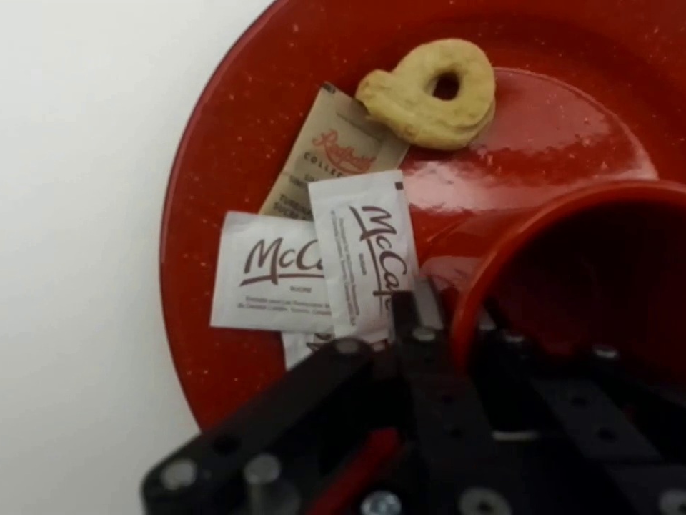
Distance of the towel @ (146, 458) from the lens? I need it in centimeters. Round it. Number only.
towel not found

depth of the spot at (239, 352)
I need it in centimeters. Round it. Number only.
19

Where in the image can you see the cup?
(639, 279)

